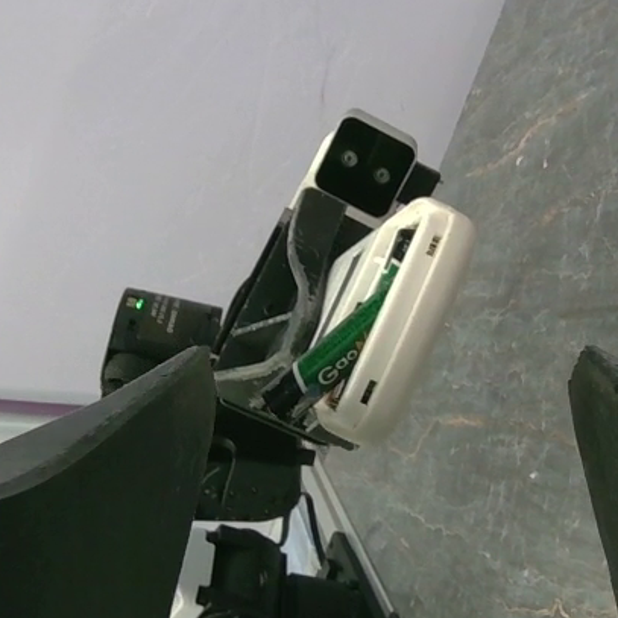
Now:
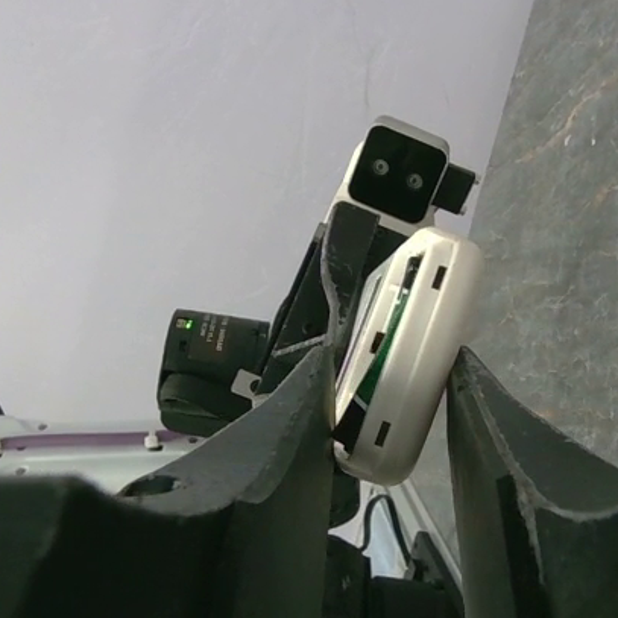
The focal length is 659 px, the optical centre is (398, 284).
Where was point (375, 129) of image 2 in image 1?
[348, 121]
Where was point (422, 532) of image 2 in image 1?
[339, 532]
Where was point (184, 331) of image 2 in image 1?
[134, 311]
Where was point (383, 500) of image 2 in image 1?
[303, 497]
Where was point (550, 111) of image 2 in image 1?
[504, 131]
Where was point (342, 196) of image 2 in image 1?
[309, 183]
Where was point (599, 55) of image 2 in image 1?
[557, 83]
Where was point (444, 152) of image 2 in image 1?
[413, 150]
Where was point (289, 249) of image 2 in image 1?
[228, 238]
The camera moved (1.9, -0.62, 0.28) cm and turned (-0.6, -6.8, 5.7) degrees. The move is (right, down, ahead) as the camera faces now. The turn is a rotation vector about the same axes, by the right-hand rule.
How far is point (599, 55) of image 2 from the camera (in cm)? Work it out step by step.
Match in image 1: (557, 83)
Lens distortion: small
With the camera's turn undone = (557, 83) rotated by (0.6, 6.8, -5.7) degrees = (621, 49)
Parallax in x = 621 - 599 = 22 px
Pixels from centre = 621 - 398 = 223 px
Depth = (focal length * move right - pixels from centre * move ahead) / parallax = (659 * 1.9 - 223 * 0.28) / 22 = (1252.1 - 62.44) / 22 = 1189.66 / 22 = 54.1 cm
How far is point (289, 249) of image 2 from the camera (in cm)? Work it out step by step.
Match in image 1: (228, 238)
Lens distortion: small
With the camera's turn undone = (228, 238) rotated by (0.6, 6.8, -5.7) degrees = (305, 245)
Parallax in x = 305 - 289 = 16 px
Pixels from centre = 305 - 398 = -93 px
Depth = (focal length * move right - pixels from centre * move ahead) / parallax = (659 * 1.9 - (-93) * 0.28) / 16 = (1252.1 - (-26.04)) / 16 = 1278.14 / 16 = 79.9 cm
